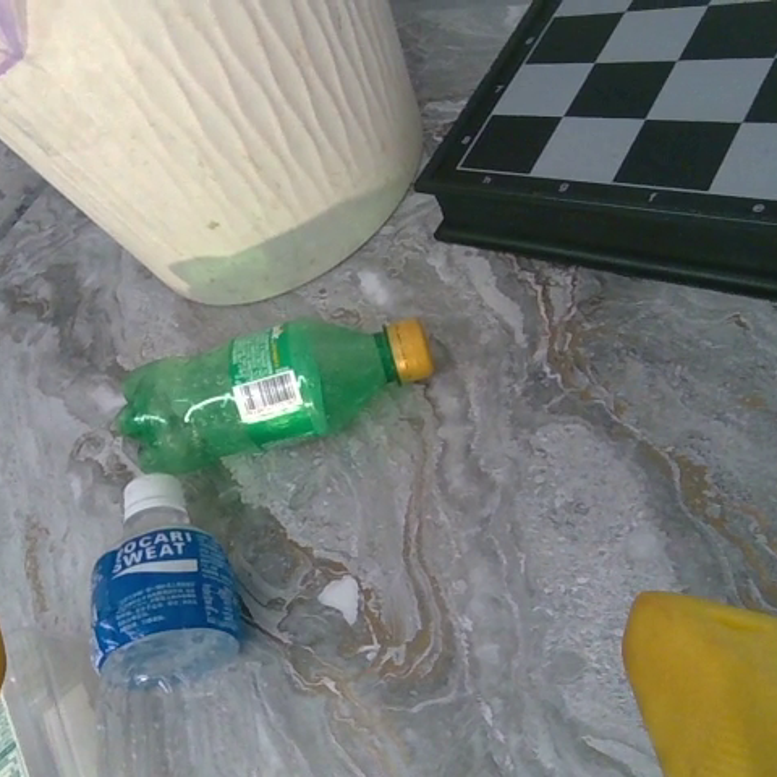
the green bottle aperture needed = 2 inches
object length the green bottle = 6 inches
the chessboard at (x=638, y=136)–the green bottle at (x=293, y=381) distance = 8 inches
